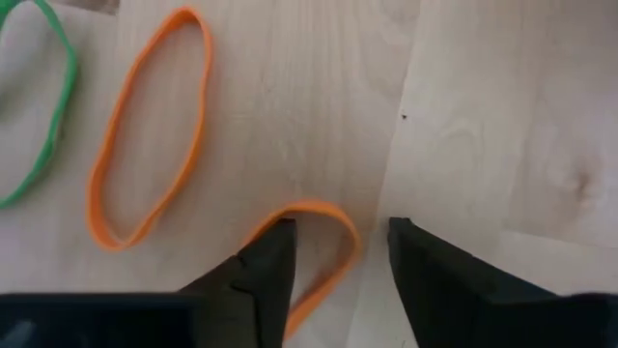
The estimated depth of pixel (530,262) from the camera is 4.0 inches.
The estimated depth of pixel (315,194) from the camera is 3.7 inches.
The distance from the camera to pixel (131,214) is 3.6 inches.
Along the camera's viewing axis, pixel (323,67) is 3.5 inches out.
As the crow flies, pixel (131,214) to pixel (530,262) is 5.0 inches.
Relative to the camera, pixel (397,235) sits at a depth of 3.6 inches.
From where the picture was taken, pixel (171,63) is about 3.4 inches away.
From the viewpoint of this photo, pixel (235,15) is 3.4 inches away.
